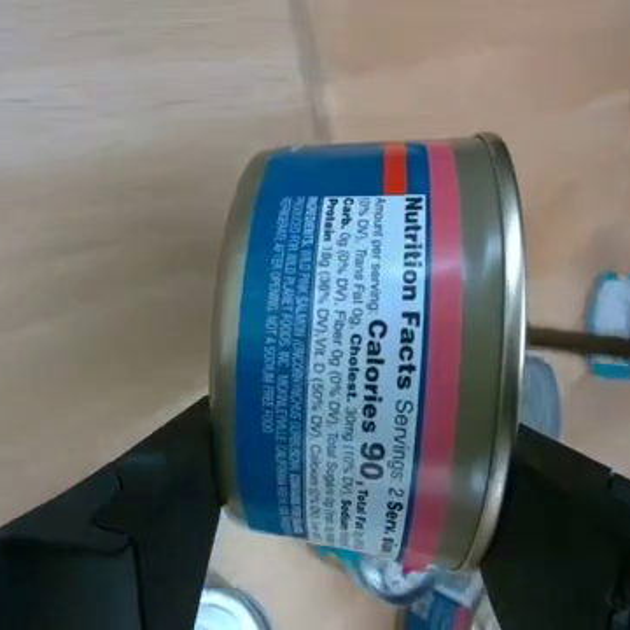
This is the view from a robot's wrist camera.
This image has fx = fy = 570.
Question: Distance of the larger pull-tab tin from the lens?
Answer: 77 millimeters

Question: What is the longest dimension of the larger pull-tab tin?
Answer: 65 millimeters

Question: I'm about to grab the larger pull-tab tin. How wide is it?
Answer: 42 millimeters

